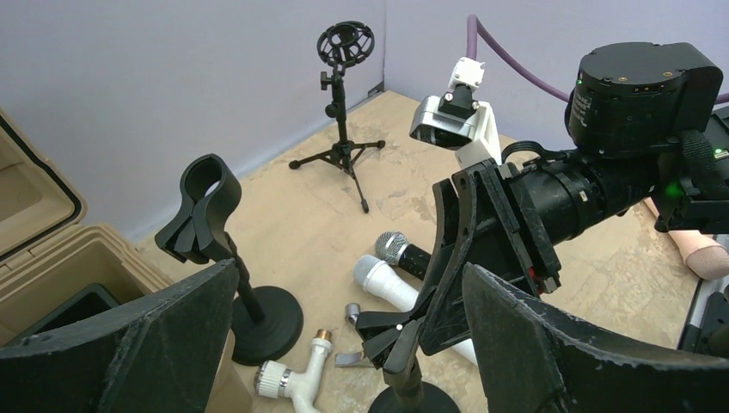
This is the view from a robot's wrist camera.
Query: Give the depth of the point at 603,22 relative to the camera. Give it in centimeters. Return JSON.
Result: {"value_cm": 58.3}
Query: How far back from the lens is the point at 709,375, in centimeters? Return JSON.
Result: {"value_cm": 4.4}
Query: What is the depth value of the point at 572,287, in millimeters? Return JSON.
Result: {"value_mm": 522}
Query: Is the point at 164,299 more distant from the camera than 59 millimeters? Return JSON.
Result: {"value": true}
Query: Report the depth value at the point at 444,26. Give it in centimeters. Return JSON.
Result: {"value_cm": 77.0}
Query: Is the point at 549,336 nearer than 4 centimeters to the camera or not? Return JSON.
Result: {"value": false}
